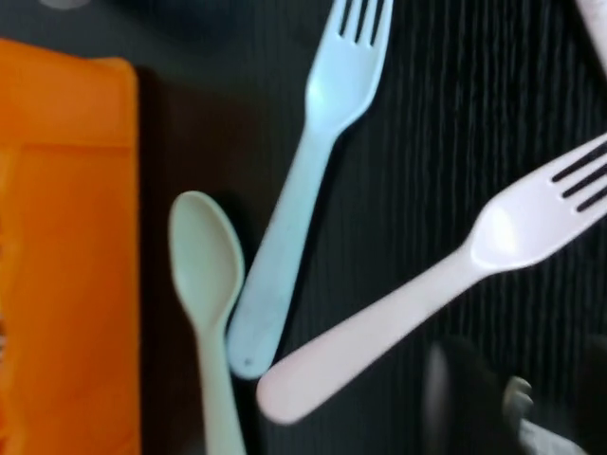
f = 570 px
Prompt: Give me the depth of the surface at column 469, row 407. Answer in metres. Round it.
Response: approximately 0.08 metres

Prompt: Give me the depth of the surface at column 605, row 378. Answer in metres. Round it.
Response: approximately 0.10 metres

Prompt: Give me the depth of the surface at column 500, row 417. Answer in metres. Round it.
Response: approximately 0.08 metres

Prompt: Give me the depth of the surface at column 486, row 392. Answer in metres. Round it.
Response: approximately 0.09 metres

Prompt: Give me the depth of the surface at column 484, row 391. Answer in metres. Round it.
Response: approximately 0.09 metres

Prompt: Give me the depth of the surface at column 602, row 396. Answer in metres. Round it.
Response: approximately 0.10 metres

